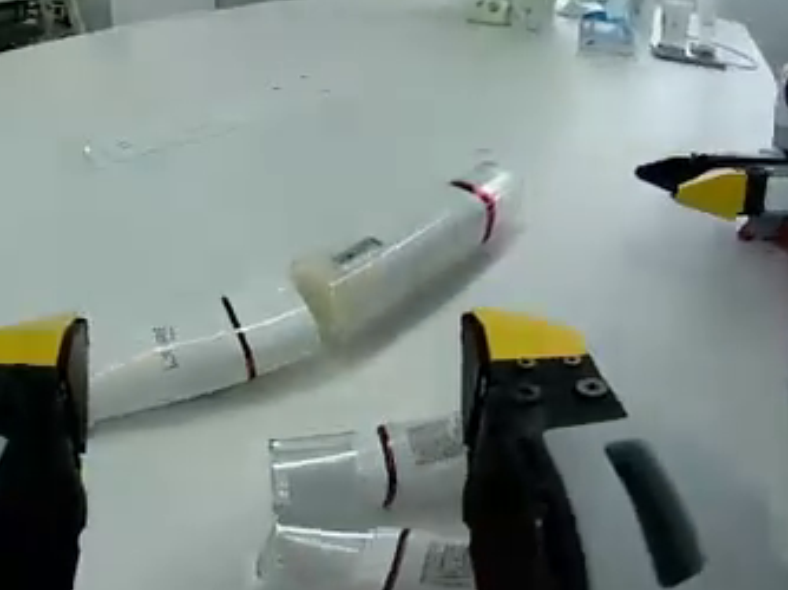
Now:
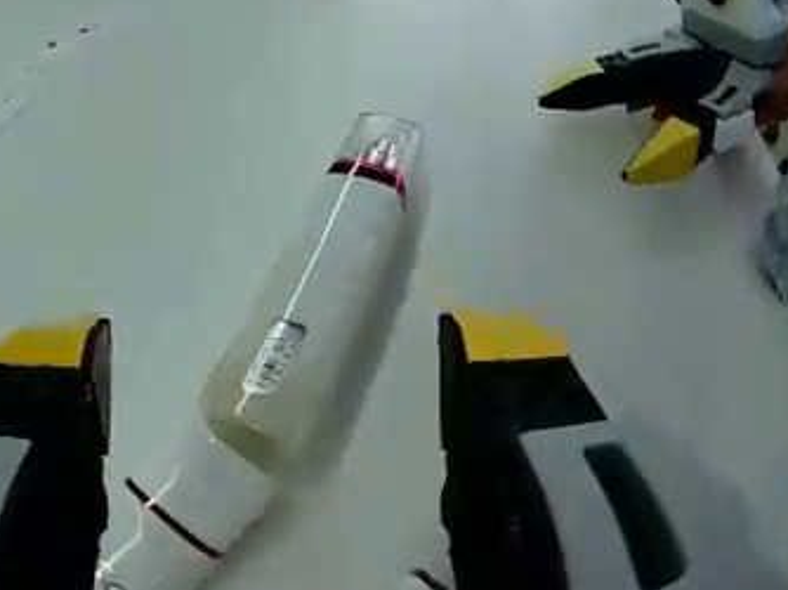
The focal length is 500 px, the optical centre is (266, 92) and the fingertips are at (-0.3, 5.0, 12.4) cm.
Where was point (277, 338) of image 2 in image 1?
[363, 245]
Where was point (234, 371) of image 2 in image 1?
[325, 251]
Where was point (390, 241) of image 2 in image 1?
[462, 249]
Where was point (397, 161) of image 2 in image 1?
[497, 190]
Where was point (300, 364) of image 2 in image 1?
[366, 281]
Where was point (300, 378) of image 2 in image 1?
[360, 294]
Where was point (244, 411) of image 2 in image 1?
[322, 273]
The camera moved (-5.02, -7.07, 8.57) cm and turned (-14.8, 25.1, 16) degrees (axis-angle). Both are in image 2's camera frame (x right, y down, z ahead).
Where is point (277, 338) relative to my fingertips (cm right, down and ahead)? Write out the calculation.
In image 1: (363, 245)
Lens distortion: large, but it has little effect on this depth
Without the rotation = (363, 245) rotated by (14.8, -25.1, -16) degrees = (162, 110)
Parallax in y = 110 - 338 = -228 px
Pixels from centre = 110 - 92 = 18 px
Depth = (focal length * move down - pixels from centre * move ahead) / parallax = (500 * (-7.07) - 18 * 8.57) / (-228) = (-3535 - 154.26) / (-228) = -3689.26 / (-228) = 16.2 cm
Right of the camera: about 0.4 cm
Down from the camera: about 8.7 cm
From the fingertips = (right, down, depth) - fingertips = (0.4, 8.7, 16.2) - (-0.3, 5.0, 12.4) = (0.7, 3.7, 3.8) cm
Between the fingers? no
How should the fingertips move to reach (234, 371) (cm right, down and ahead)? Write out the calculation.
In image 1: (325, 251)
Lens distortion: too large to triangulate
Estimated depth: about 15.1 cm
Right of the camera: about -1.1 cm
Down from the camera: about 9.5 cm
From the fingertips = (right, down, depth) - fingertips = (-1.1, 9.5, 15.1) - (-0.3, 5.0, 12.4) = (-0.8, 4.5, 2.7) cm
Between the fingers? no
